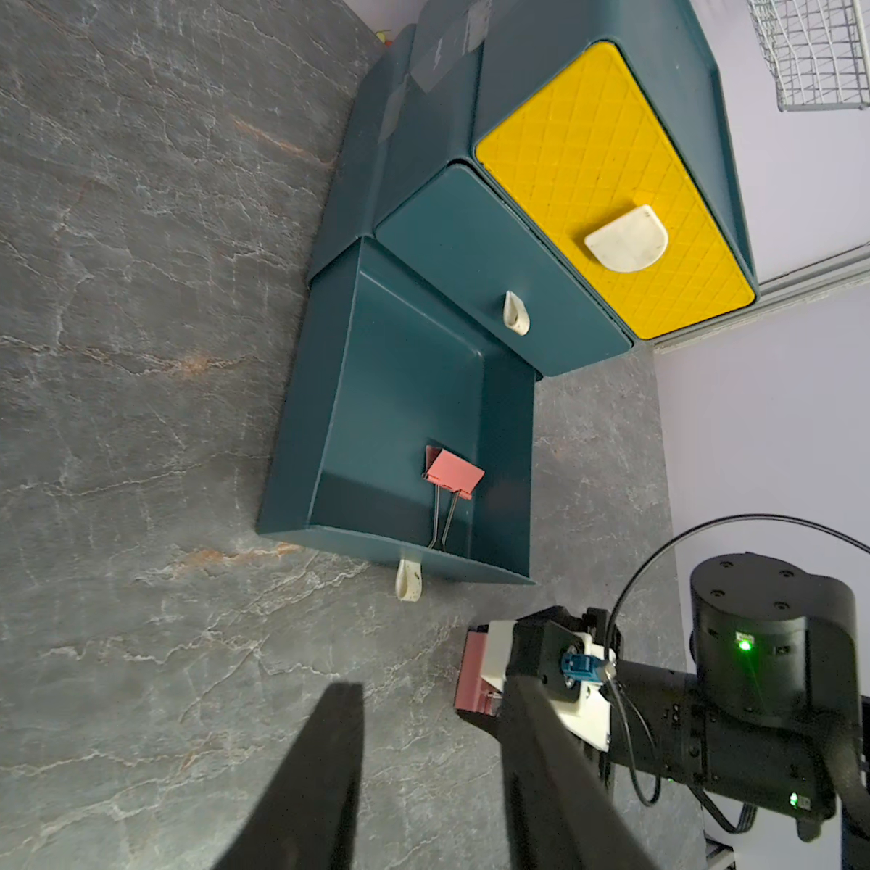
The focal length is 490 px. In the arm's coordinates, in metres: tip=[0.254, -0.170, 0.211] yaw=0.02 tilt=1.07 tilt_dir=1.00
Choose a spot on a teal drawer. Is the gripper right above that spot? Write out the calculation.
Teal drawer: at (459, 237)
Where the gripper would land: (121, 654)
Offset right in the picture ≈ 0.099 m
Offset up in the picture ≈ 0.204 m
Picture right, in the arm's axes = (cos(yaw), sin(yaw)) = (cos(0.02), sin(0.02)) = (1.000, 0.020)
Picture up, in the arm's axes = (-sin(yaw), cos(yaw)) = (-0.020, 1.000)
Move = offset right × picture right + offset up × picture up = 0.099 × (1.000, 0.020) + 0.204 × (-0.020, 1.000) = (0.095, 0.206) m
New position = tip + move = (0.254, -0.170) + (0.095, 0.206) = (0.349, 0.036) m
Length of the move = √(0.095² + 0.206²) = 0.227 m
Lined up (within 0.02 m)? 0.227 ≥ 0.02, so no
